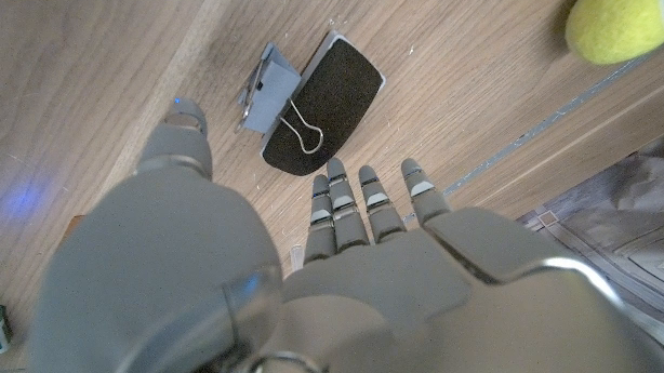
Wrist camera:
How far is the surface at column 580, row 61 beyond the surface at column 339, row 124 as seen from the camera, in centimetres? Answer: 5.8
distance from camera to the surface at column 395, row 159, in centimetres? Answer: 28.9
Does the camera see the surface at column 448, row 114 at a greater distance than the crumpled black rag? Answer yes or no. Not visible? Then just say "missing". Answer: missing
